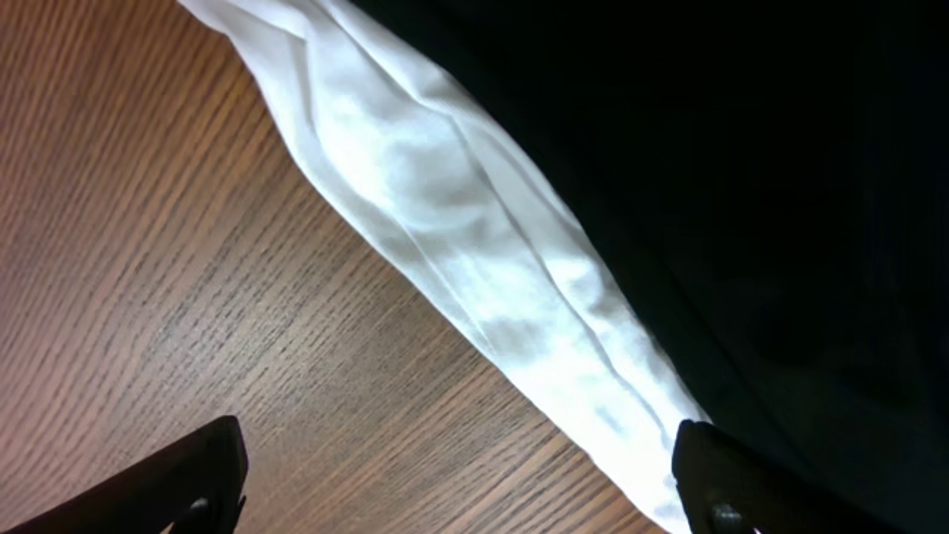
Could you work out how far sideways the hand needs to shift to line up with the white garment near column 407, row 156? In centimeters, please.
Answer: Left 1.6 cm
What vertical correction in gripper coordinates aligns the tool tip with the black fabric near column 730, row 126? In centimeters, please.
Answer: Up 5.4 cm
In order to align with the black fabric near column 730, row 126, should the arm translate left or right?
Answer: Right
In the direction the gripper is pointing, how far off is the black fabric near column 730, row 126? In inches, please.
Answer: 1.7 in
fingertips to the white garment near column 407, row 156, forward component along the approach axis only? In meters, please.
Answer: 0.050 m
